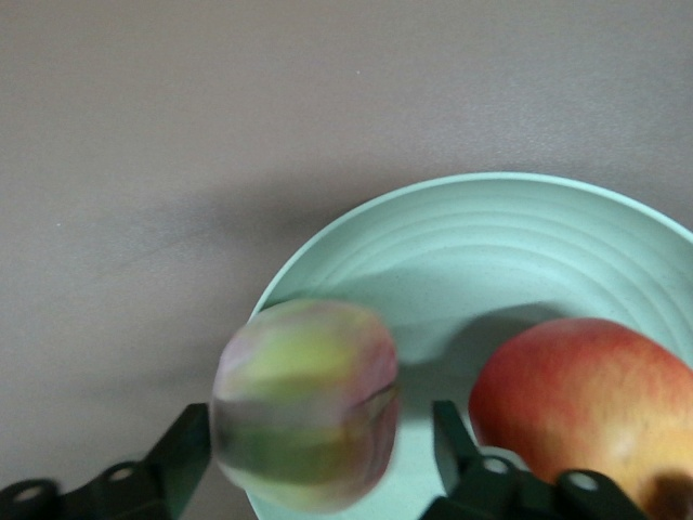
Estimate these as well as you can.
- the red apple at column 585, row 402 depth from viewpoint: 12.7 cm.
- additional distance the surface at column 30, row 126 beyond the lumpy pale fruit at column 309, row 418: 9.2 cm.
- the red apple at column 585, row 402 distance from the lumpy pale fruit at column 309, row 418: 8.5 cm.
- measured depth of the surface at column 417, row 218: 18.7 cm.
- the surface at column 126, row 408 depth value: 24.3 cm.
